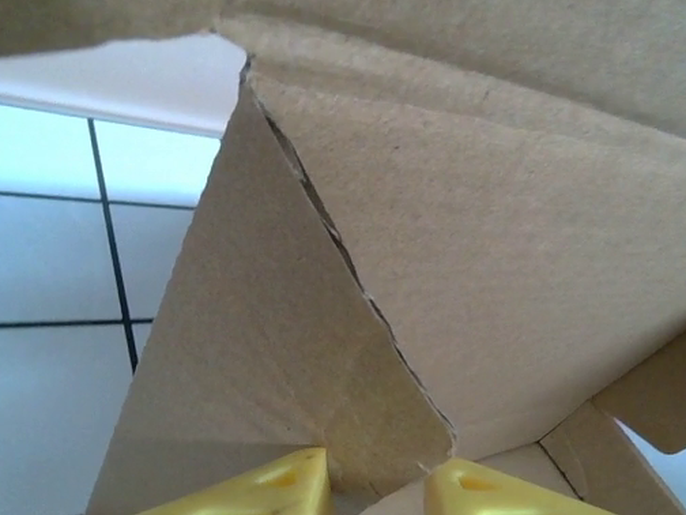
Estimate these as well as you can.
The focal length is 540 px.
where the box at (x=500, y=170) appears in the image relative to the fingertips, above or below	above
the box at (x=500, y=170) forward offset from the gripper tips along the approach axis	3.0 cm
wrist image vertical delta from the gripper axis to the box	up 4.7 cm
